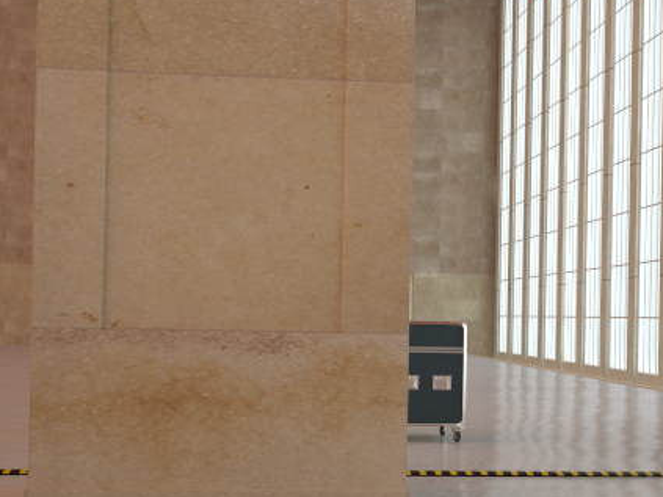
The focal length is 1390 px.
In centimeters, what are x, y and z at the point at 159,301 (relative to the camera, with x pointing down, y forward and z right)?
(43, 1128, -138)

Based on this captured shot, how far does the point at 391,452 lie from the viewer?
11312 millimetres

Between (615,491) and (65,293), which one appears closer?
(65,293)

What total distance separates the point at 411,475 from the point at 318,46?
15.2 ft

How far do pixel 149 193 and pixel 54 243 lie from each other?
2.79 feet

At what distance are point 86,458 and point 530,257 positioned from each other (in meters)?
48.4

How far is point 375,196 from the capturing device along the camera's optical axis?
11.4 metres

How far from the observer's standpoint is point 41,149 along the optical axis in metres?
11.2

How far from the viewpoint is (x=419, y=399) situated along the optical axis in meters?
17.5

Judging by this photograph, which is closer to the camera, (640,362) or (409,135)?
(409,135)

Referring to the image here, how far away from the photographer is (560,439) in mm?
18153

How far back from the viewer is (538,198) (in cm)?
5720

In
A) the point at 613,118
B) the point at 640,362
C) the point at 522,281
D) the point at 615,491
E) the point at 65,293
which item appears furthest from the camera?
the point at 522,281

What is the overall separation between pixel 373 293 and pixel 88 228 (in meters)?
2.34

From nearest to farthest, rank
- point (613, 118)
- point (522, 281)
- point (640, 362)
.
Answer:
1. point (640, 362)
2. point (613, 118)
3. point (522, 281)

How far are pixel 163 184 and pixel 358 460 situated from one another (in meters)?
2.74

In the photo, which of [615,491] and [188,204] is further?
[615,491]

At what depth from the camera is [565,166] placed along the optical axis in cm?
5208

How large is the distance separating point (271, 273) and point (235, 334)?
576mm

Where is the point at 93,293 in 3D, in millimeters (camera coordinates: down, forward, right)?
(368, 11226, -1896)

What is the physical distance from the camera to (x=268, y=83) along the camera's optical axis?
11419 mm

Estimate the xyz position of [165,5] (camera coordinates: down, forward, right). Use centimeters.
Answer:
(-195, 1140, -133)

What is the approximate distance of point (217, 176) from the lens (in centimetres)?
1136
